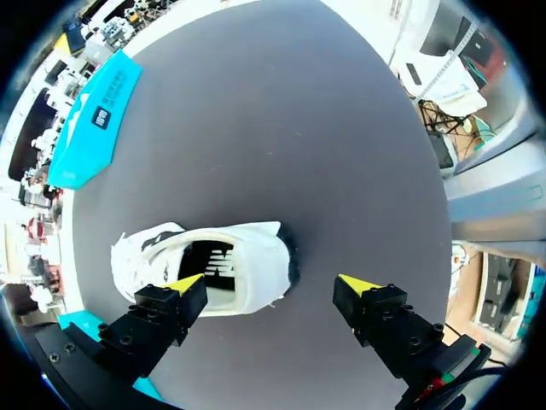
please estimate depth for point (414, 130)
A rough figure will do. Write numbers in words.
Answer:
Twenty centimetres
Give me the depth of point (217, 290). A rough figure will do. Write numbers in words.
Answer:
Seventeen centimetres
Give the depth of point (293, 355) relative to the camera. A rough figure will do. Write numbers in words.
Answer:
Nineteen centimetres
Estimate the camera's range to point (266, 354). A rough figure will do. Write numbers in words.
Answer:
Twenty centimetres
